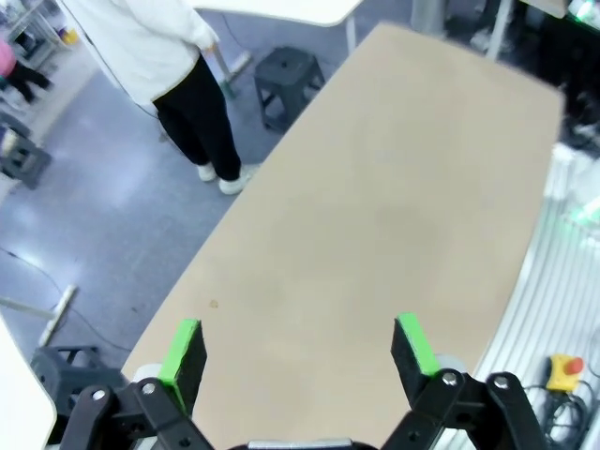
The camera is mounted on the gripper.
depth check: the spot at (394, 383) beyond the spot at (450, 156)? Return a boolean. False
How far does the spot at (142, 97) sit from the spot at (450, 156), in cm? 109.9 centimeters
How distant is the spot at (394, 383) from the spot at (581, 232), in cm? 67.0 centimeters
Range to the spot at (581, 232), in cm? 69.3 centimeters
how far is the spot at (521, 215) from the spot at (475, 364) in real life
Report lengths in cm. 32.6 centimeters
